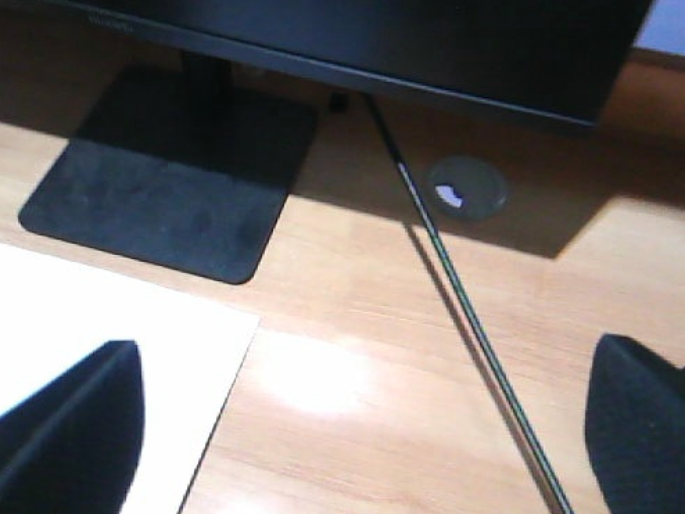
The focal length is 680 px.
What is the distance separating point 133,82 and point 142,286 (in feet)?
0.661

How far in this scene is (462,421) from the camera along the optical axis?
0.433m

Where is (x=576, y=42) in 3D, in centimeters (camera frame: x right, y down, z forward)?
(11.0, -10.1, 31.5)

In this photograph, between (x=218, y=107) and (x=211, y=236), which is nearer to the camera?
(x=211, y=236)

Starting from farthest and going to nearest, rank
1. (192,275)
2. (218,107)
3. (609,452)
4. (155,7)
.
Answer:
(218,107), (192,275), (155,7), (609,452)

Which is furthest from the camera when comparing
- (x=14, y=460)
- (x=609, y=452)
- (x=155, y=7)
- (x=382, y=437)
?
(x=382, y=437)

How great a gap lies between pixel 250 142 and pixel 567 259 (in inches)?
10.31

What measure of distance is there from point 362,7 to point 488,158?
10.14 inches

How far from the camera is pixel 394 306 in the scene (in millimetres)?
476

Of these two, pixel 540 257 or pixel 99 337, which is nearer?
pixel 99 337

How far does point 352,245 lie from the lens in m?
0.503

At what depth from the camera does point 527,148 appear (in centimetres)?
56.6

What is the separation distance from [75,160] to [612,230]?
0.414m

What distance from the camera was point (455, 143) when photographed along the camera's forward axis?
1.860 feet

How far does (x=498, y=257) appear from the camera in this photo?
504mm

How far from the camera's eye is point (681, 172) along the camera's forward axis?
55.7 cm

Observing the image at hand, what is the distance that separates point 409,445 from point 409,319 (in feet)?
0.284

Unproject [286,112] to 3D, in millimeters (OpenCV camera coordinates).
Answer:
(-47, -120, 565)

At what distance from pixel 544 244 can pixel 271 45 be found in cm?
26.3

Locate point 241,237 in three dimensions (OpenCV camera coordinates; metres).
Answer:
(-0.072, -0.014, 0.493)

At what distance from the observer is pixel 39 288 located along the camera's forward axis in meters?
0.468

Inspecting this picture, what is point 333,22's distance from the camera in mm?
342

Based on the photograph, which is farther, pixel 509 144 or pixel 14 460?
pixel 509 144
